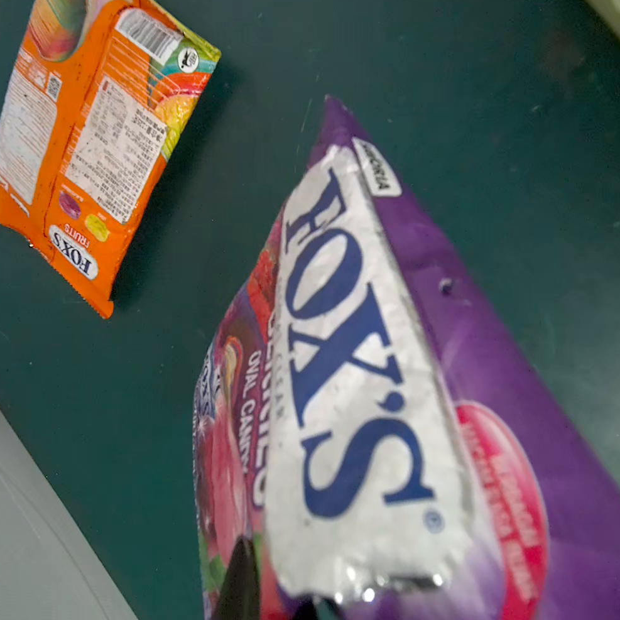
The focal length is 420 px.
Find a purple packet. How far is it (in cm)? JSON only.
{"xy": [429, 504], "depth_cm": 5.6}
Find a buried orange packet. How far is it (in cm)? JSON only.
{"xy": [111, 70], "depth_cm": 22.4}
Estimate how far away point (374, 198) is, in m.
0.087
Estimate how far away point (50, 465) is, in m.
0.341
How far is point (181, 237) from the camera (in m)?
0.252
